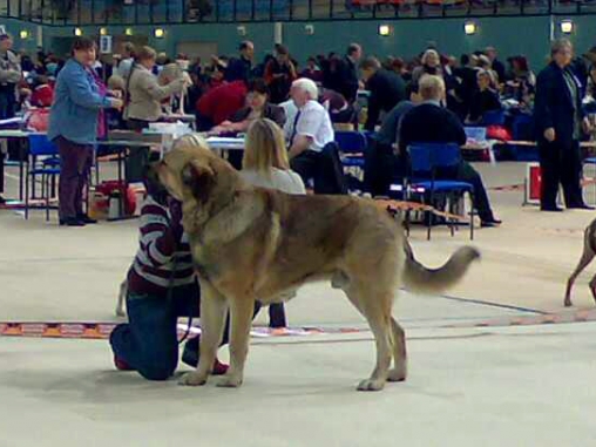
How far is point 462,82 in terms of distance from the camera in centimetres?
2409

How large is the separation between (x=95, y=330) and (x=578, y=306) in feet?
11.2

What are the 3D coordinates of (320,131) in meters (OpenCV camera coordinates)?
(0.20, -0.79, 13.20)

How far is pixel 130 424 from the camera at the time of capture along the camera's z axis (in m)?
6.12

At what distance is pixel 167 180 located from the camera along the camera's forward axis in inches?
265

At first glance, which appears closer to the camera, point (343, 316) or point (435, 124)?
point (343, 316)

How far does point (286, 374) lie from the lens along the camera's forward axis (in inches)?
288

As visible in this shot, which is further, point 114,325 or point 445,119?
point 445,119

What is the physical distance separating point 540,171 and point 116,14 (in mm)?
30211

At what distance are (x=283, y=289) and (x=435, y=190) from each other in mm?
7332

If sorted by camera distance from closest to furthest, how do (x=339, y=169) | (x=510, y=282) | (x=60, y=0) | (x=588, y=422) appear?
(x=588, y=422) → (x=510, y=282) → (x=339, y=169) → (x=60, y=0)

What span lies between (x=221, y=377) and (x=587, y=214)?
958 cm

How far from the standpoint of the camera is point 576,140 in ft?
53.0

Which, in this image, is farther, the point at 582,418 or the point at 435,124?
the point at 435,124

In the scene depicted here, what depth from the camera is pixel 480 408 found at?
6.51m

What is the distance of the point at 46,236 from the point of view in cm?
1357

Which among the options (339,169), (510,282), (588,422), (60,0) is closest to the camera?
(588,422)

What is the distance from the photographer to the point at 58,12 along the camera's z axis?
46.5 m

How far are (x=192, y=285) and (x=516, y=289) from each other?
4295mm

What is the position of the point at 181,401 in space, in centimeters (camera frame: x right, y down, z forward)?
(-50, 77, 659)

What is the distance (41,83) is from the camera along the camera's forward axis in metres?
26.3

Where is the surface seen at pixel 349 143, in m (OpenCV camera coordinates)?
(0.55, -0.86, 16.55)

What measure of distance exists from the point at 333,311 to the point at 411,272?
2707 mm
